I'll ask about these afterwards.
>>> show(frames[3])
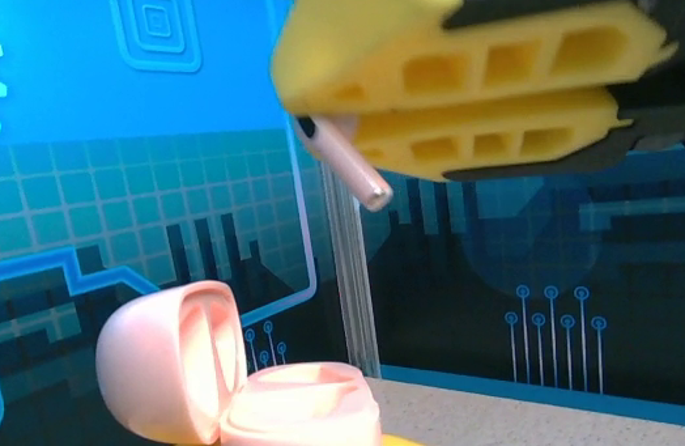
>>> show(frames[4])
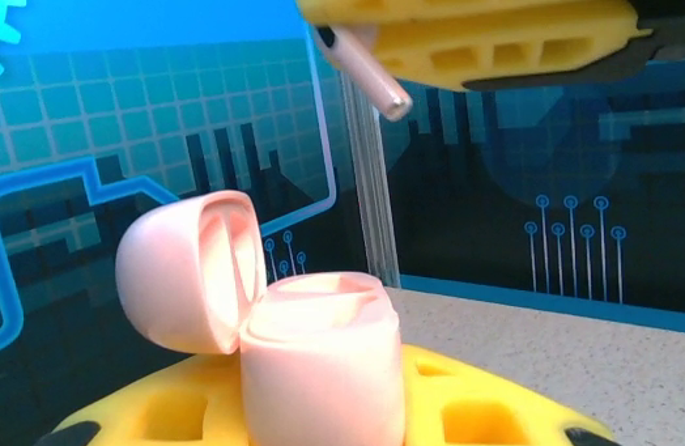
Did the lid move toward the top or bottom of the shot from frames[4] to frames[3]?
bottom
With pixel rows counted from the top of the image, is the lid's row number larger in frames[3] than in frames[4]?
yes
